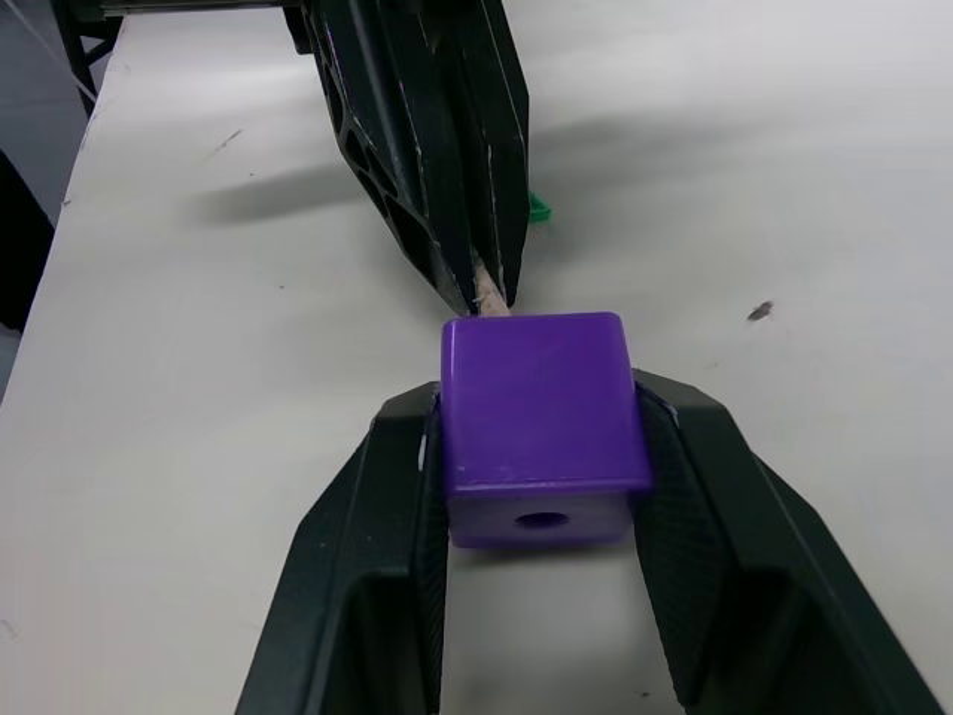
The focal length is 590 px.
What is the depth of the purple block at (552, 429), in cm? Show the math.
Actual size ≈ 2.7 cm
Opposite edges: (444, 435), (638, 425)
Apparent size = √((638 − 444)² + (435 − 425)²) = 194 px
Depth = focal length × actual size / apparent size = 590 × 2.7 / 194 = 8.2 cm
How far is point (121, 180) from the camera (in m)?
0.170
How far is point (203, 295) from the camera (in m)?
0.141
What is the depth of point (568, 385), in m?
0.085
